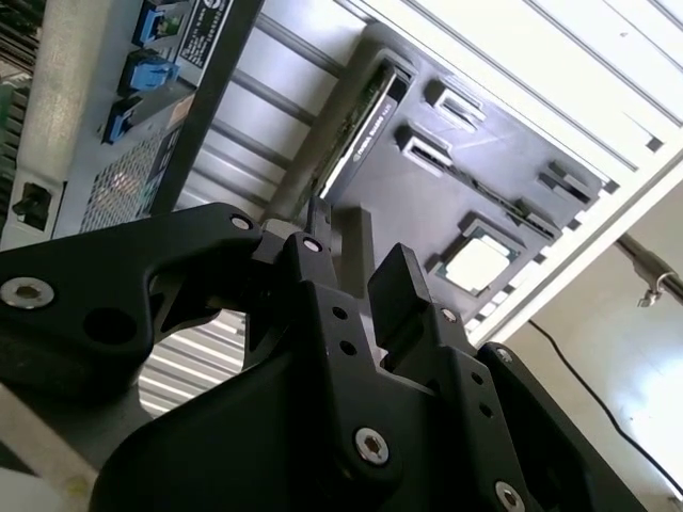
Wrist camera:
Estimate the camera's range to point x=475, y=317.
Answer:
around 40.5 cm
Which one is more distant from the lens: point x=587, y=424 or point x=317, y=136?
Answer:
point x=587, y=424
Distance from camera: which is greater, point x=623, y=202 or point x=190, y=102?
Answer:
point x=623, y=202
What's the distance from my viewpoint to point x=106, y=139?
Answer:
around 16.5 cm
